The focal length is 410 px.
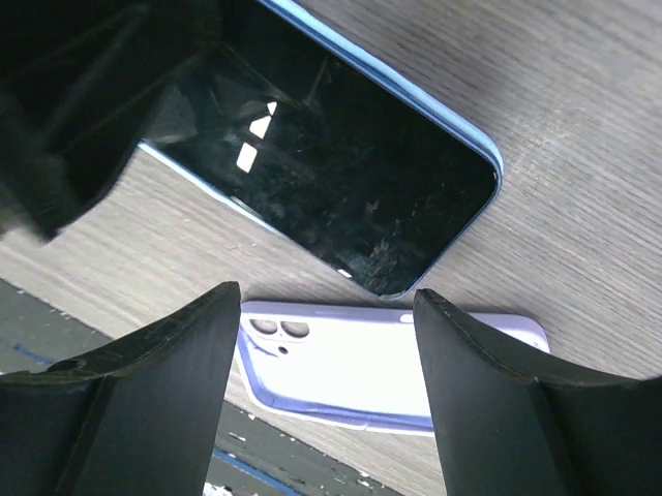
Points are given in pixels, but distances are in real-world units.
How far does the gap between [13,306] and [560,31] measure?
326 millimetres

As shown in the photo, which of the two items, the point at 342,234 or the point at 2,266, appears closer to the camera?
the point at 342,234

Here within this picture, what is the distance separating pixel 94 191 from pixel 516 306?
161 mm

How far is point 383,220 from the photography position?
149 mm

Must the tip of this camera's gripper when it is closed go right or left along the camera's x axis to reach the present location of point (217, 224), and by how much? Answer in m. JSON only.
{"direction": "left", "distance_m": 0.051}

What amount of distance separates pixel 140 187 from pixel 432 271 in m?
0.139

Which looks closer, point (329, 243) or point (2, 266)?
point (329, 243)

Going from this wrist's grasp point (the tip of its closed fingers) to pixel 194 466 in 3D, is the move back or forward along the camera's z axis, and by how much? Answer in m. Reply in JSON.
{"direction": "back", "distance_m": 0.045}

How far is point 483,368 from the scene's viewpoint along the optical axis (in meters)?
0.082

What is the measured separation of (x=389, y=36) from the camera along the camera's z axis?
0.432ft

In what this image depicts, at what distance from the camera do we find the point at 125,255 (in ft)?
0.699

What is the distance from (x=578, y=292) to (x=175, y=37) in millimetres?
170

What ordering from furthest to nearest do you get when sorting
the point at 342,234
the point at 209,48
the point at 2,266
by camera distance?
the point at 2,266 > the point at 342,234 > the point at 209,48

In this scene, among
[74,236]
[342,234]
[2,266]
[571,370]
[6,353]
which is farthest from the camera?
[6,353]

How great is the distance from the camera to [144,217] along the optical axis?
19.7cm

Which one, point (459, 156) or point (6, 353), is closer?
point (459, 156)

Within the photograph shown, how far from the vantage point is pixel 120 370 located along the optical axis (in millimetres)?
71

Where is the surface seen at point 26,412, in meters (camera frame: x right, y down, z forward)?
(-0.038, 0.020, 0.050)

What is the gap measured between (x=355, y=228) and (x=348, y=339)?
70mm

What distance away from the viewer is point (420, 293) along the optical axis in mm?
142

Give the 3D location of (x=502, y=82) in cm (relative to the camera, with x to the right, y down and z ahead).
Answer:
(5.5, -5.4, 13.1)

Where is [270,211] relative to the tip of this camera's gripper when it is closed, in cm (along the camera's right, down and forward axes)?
(-2.2, -3.2, 1.1)

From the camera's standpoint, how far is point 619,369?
0.178 metres

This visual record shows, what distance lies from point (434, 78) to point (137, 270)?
176 millimetres

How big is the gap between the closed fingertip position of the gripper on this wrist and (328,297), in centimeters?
4.6

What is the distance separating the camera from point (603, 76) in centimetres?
12.3

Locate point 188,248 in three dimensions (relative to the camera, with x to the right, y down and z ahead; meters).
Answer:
(-0.071, 0.000, 0.200)
